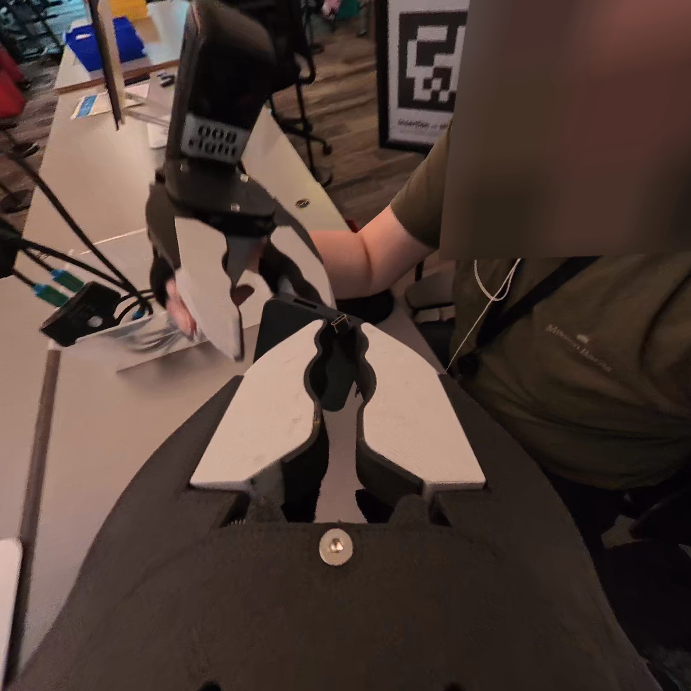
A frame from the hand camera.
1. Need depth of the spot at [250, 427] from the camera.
3.0 inches from the camera.
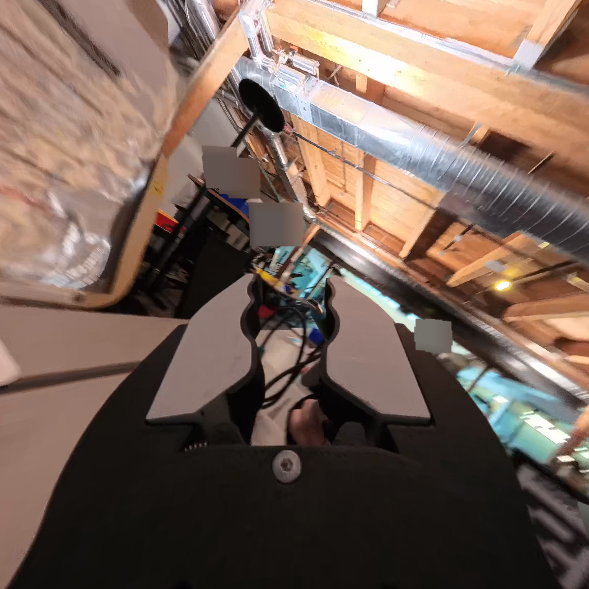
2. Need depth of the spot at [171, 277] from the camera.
120.6 inches from the camera.
